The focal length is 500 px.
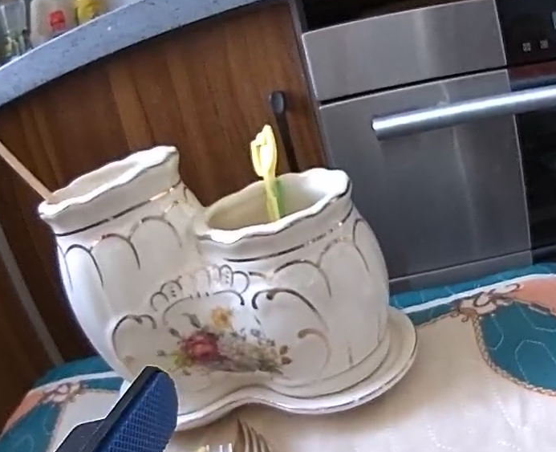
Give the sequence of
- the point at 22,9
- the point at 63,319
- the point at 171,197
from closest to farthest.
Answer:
the point at 171,197
the point at 63,319
the point at 22,9

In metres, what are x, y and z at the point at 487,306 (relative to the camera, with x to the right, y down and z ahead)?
(0.133, 0.052, 0.295)

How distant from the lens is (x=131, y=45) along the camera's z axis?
1.645ft

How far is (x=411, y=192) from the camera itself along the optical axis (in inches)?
20.02

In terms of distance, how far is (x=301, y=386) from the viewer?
24.1cm

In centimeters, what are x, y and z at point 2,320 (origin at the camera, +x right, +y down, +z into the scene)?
(-38.6, 12.5, 59.8)

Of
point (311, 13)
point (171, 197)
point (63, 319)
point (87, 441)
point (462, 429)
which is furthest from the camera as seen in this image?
point (63, 319)

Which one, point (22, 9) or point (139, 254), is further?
point (22, 9)

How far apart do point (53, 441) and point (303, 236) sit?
23.5 centimetres

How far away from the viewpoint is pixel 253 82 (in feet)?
1.629

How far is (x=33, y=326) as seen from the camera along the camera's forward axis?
65.5 cm

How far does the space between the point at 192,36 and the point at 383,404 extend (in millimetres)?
407

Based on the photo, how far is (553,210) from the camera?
493 millimetres

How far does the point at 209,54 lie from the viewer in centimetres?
49.4

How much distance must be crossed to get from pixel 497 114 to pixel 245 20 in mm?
268

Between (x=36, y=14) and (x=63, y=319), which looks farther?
(x=36, y=14)

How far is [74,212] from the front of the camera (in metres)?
0.223

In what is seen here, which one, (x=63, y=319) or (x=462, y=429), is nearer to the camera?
(x=462, y=429)

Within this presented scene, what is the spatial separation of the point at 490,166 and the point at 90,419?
0.442 metres

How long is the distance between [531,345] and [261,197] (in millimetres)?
173

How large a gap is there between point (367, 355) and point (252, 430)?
7.6cm

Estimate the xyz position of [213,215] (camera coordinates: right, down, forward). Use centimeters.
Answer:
(-3.4, -0.5, 25.7)

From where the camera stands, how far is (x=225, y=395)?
26.5 centimetres
